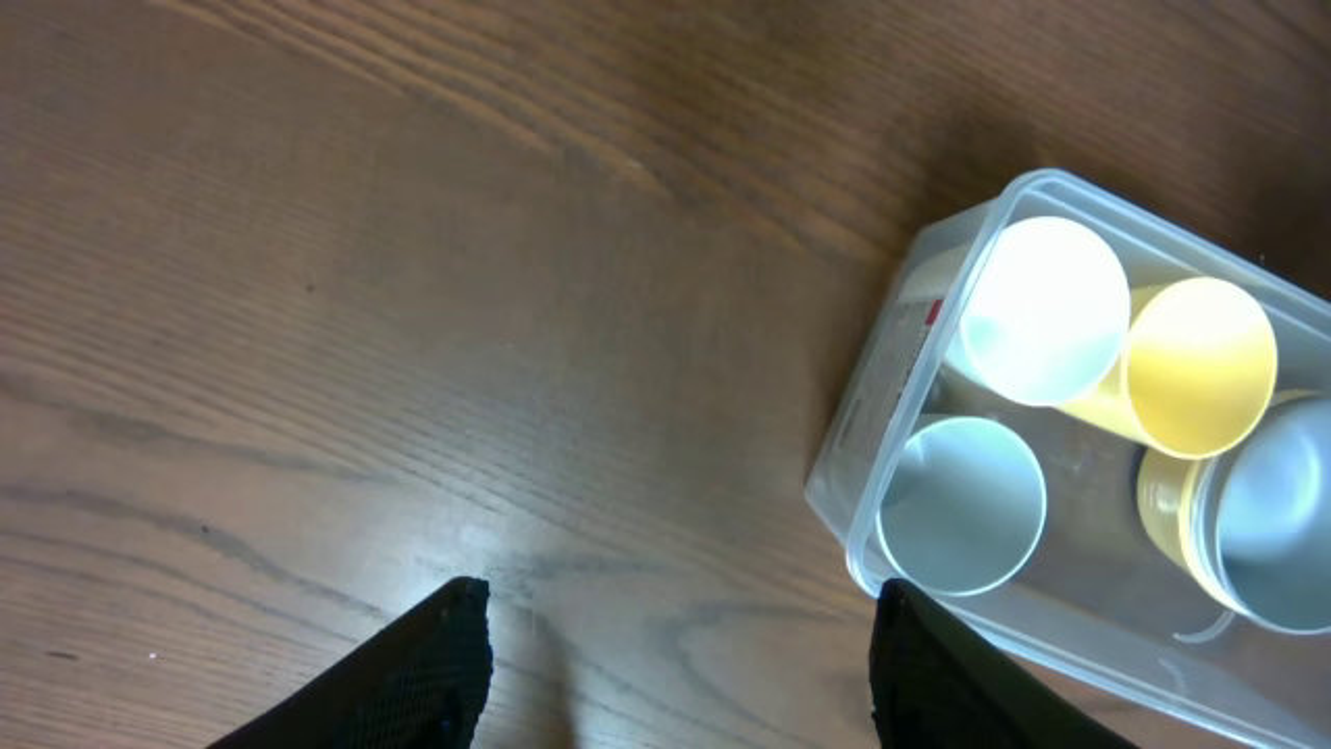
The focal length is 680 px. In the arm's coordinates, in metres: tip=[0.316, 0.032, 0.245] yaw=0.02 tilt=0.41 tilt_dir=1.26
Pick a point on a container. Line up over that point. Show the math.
Container: pixel (1103, 612)
Where the gripper would land: (599, 405)
Error right in the picture ~ 0.298 m
Error up in the picture ~ -0.125 m
Picture right, in the arm's axes = (cos(yaw), sin(yaw)) = (cos(0.02), sin(0.02)) = (1.000, 0.020)
Picture up, in the arm's axes = (-sin(yaw), cos(yaw)) = (-0.020, 1.000)
Move = error right * picture right + error up * picture up = 0.298 * (1.000, 0.020) + (-0.125) * (-0.020, 1.000) = (0.300, -0.119) m
New position = tip + move = (0.316, 0.032) + (0.300, -0.119) = (0.616, -0.087) m
Distance to move = sqrt(0.300**2 + (-0.119)**2) = 0.323 m
Lined up before the move (within 0.02 m)? 0.323 >= 0.02, so no
